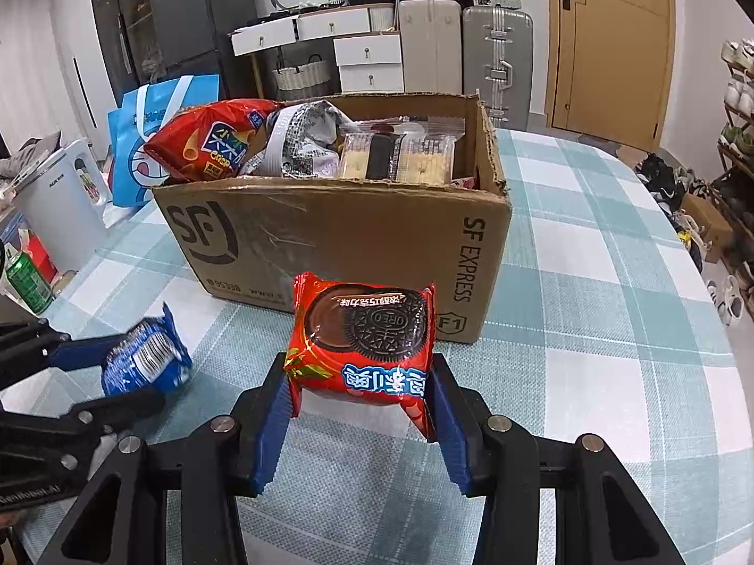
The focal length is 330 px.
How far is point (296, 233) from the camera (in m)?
0.174
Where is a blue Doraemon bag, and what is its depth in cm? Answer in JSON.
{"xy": [148, 107], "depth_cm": 49.9}
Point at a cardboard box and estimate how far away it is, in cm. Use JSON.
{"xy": [245, 234], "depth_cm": 18.7}
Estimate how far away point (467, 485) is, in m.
0.064
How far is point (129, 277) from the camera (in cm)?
29.6
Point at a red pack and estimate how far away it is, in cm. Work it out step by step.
Location: (360, 342)
Endpoints: (288, 348), (430, 362)
Size in pixels = sqrt((430 - 288)**2 + (362 - 348)**2) = 143 px
Actual size ~ 4.8 cm
Distance from the camera = focal length * actual size / size in pixels = 330 * 4.8 / 143 = 11.1 cm
